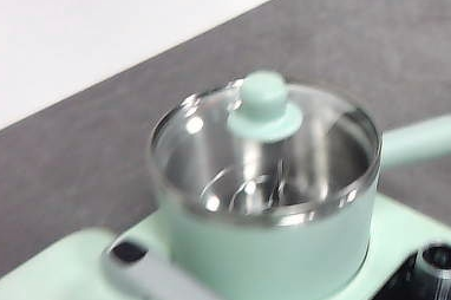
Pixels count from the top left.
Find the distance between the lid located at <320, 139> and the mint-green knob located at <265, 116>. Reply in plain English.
The vector from the lid located at <320, 139> to the mint-green knob located at <265, 116> has a length of 9.0 cm.
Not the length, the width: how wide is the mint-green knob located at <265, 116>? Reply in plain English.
The mint-green knob located at <265, 116> is roughly 4.2 cm across.
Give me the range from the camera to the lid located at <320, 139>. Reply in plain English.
The camera is separated from the lid located at <320, 139> by 41.9 cm.
